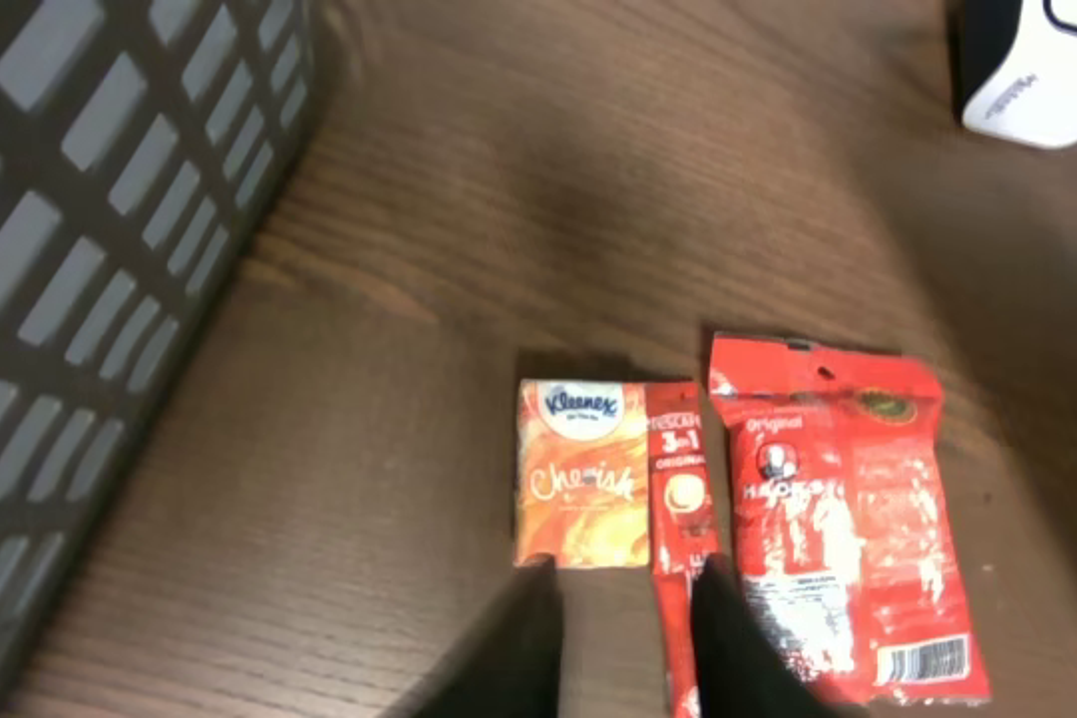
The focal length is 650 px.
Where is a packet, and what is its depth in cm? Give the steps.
Location: (828, 411)
Endpoints: (734, 537), (945, 503)
Size in pixels = sqrt((945 - 734)**2 + (537 - 503)**2) = 214 px
Real size ~ 9.2 cm
Depth = focal length * real size / size in pixels = 650 * 9.2 / 214 = 27.9 cm
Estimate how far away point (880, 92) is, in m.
0.389
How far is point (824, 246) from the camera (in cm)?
35.0
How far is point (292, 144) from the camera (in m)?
0.267
